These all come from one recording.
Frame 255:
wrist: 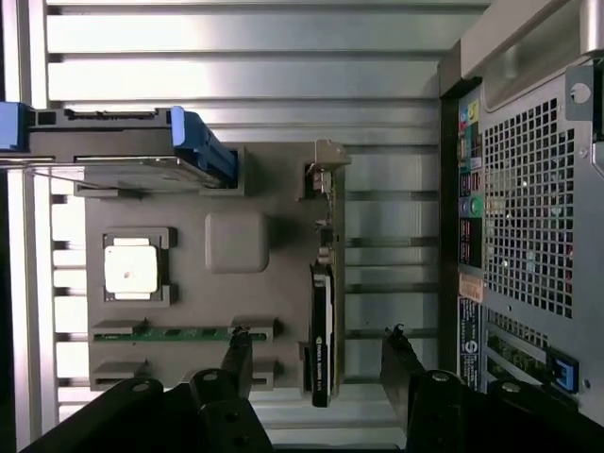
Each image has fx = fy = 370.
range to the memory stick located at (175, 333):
30 cm
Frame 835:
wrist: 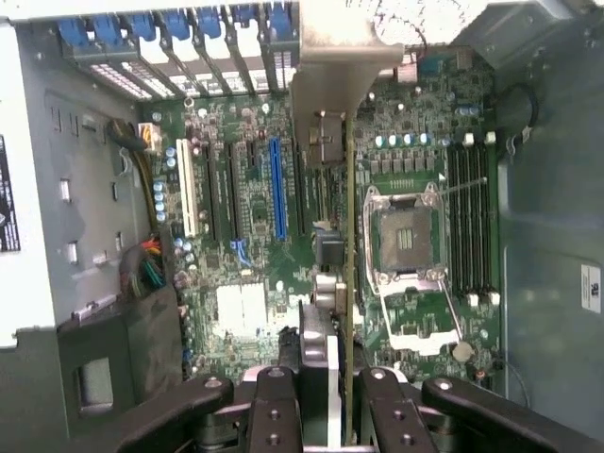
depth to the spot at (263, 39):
23 cm
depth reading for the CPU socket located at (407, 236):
35 cm
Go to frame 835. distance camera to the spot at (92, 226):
25 cm
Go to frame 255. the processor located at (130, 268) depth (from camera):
29 cm
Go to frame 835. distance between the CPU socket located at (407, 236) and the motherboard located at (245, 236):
15 cm
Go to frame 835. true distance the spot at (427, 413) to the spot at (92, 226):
24 cm
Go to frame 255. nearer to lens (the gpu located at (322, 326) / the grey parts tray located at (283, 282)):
the gpu
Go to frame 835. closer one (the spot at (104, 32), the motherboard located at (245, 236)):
the spot at (104, 32)
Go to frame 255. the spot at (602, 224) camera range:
16 cm
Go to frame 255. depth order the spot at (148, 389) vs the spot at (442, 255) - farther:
the spot at (442, 255)
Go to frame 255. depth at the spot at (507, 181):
23 cm
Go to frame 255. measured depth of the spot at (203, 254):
31 cm
